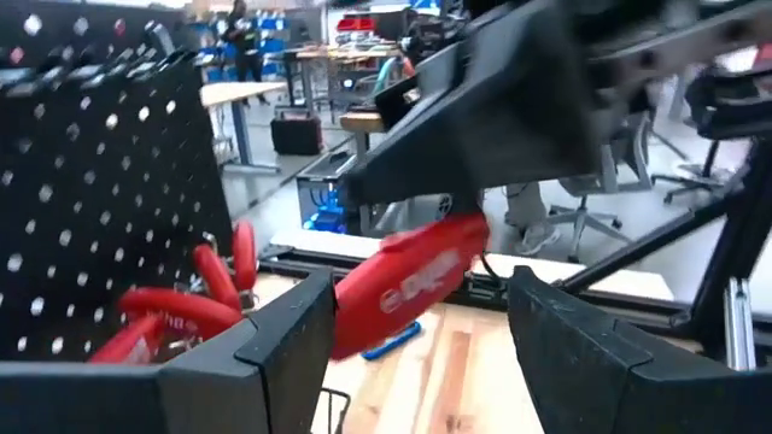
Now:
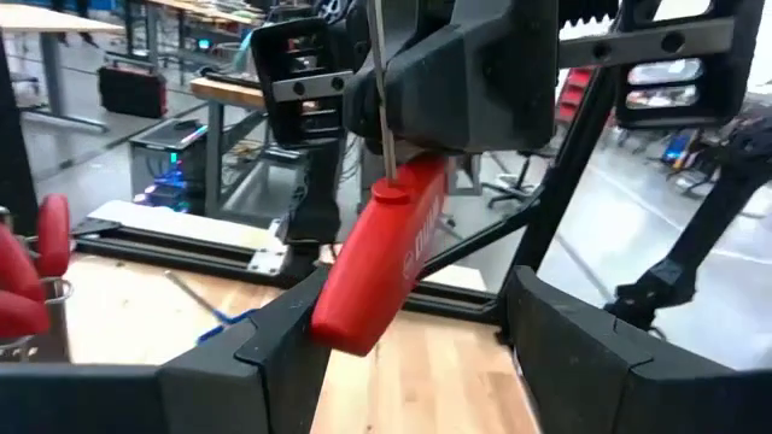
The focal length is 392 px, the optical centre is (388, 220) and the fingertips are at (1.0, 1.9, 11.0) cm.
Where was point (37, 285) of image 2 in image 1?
[236, 297]
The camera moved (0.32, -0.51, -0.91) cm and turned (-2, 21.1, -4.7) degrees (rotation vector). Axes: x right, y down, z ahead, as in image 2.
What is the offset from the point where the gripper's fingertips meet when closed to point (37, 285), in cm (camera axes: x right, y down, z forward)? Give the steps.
Match in image 1: (236, 297)
Lens distortion: small, but the parallax is too slight for a reliable depth
Depth ≈ 20.0 cm
Right of the camera ≈ -18.1 cm
Down from the camera ≈ 3.4 cm
From the fingertips = (right, down, depth) − fingertips = (-18.1, 3.4, 20.0) − (1.0, 1.9, 11.0) = (-19.1, 1.5, 9.0) cm
Would the fingertips close on that exact spot? no
